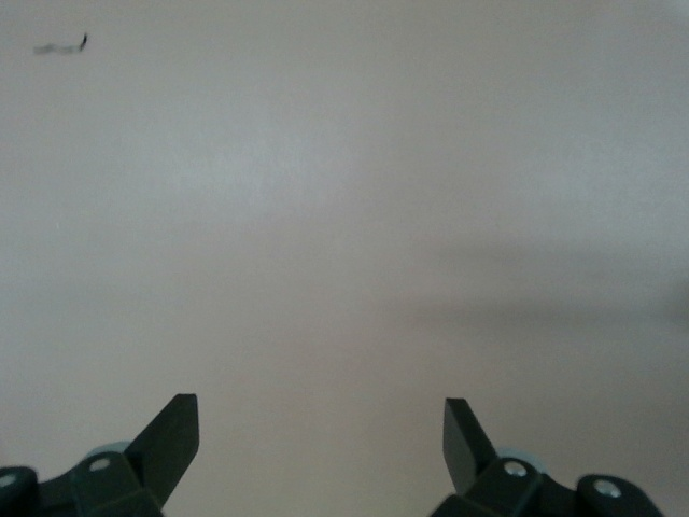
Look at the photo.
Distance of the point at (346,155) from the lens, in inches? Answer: 23.7 in
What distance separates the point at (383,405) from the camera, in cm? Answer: 64.7 cm
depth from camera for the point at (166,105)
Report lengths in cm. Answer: 60.9 cm
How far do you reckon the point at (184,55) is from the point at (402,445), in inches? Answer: 26.4 in
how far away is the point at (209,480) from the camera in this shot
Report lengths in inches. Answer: 27.0 in
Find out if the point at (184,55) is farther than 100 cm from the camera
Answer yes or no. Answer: no
